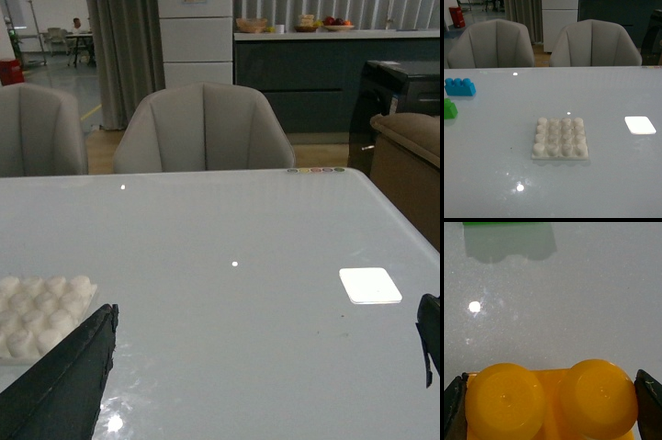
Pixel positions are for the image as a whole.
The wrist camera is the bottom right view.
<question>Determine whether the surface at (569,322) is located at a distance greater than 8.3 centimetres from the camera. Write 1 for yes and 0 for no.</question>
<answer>1</answer>
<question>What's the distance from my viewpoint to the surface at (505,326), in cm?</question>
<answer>18.4 centimetres</answer>
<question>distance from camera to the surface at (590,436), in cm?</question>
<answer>9.9 centimetres</answer>
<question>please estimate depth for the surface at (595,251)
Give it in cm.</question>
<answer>22.0 centimetres</answer>
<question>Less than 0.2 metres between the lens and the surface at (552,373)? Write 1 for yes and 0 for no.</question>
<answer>1</answer>
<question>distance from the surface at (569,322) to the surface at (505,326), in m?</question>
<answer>0.040 metres</answer>
